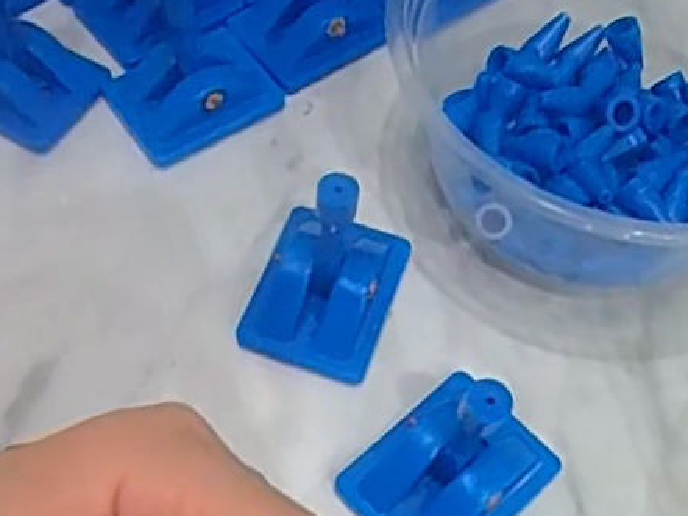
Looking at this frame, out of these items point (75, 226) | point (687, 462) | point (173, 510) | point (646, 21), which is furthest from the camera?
point (646, 21)

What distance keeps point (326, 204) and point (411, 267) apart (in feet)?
0.156

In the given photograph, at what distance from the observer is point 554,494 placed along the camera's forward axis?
0.737ft

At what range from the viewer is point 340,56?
0.293 m

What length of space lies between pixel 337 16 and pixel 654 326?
0.128m

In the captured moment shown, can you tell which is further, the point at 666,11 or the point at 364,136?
the point at 666,11

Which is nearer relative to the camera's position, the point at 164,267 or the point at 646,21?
the point at 164,267

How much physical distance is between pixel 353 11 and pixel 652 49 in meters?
0.096

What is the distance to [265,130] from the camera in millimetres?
280

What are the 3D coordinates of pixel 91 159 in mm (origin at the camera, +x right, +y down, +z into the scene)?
(-71, -28, 268)

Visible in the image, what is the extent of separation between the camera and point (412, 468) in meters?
0.215

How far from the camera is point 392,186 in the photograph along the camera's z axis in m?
0.273

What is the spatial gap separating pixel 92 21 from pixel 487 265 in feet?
0.475

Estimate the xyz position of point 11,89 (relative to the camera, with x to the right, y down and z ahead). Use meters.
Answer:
(-0.097, -0.049, 0.276)

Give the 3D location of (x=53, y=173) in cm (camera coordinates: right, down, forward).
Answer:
(-8.2, -2.4, 26.6)

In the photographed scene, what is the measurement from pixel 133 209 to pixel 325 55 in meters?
0.077

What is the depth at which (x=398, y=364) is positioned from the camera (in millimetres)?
242

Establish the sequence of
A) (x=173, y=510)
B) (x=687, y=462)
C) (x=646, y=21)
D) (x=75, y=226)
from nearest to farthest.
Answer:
(x=173, y=510) → (x=687, y=462) → (x=75, y=226) → (x=646, y=21)

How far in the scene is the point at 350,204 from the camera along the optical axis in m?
0.216

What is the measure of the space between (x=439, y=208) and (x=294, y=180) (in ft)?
0.138

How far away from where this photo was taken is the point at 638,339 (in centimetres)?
25.0

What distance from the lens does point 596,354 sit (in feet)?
0.809

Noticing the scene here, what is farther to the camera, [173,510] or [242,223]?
[242,223]
